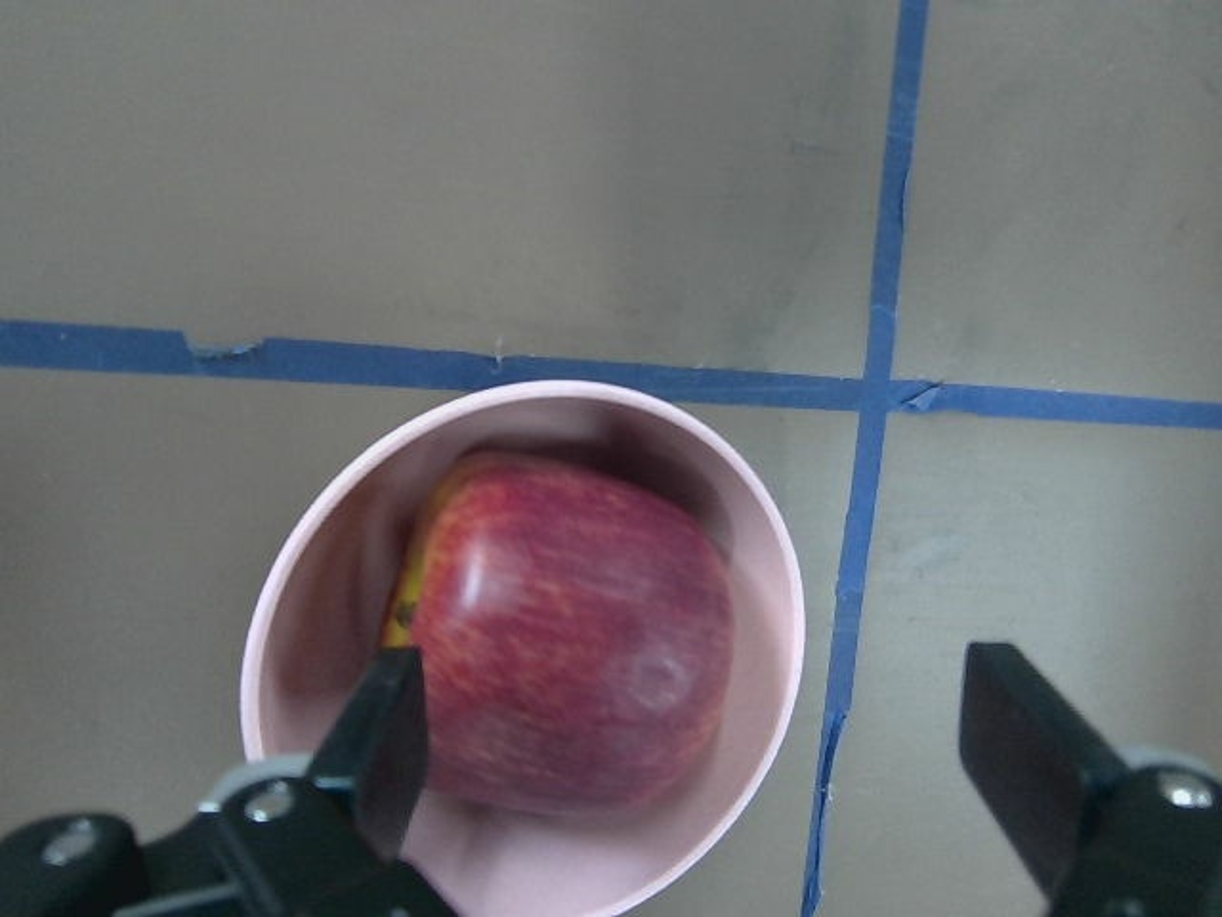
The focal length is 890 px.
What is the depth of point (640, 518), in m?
0.19
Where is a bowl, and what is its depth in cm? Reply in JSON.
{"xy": [499, 860], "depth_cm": 20.2}
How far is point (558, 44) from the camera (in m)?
0.22
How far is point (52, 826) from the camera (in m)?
0.09
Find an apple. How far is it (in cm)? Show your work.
Pixel: (562, 597)
Edge pixels: (523, 811), (595, 473)
Size in the image = sqrt((595 - 523)^2 + (811 - 473)^2) = 346 px
Real size: about 7.3 cm
Depth = focal length * real size / size in the image = 890 * 7.3 / 346 = 18.8 cm
